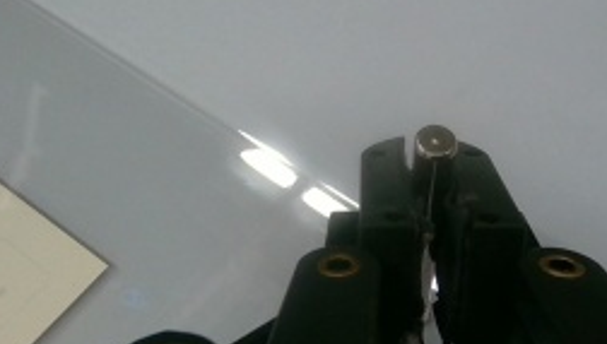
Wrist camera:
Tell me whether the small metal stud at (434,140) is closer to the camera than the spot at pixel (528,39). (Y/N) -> Y
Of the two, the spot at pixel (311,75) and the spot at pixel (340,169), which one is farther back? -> the spot at pixel (311,75)
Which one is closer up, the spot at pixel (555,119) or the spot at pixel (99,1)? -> the spot at pixel (555,119)
